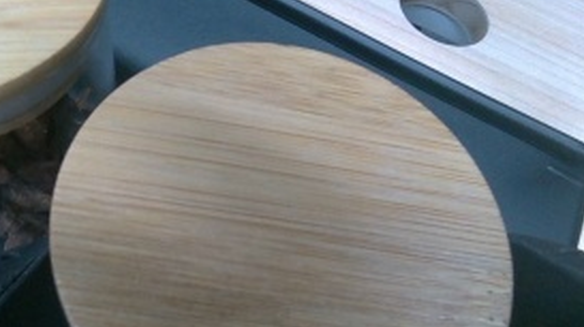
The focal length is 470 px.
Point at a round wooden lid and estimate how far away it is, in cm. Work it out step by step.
Position in the image: (279, 242)
Opposite edges: (52, 259), (508, 259)
Span in the image = 508 - 52 = 456 px
Real span ≈ 5.8 cm
Depth = focal length × real span / span in the image = 470 × 5.8 / 456 = 6.0 cm
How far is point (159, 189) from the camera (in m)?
0.066
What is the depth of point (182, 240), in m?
0.063
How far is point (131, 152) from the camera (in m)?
0.066
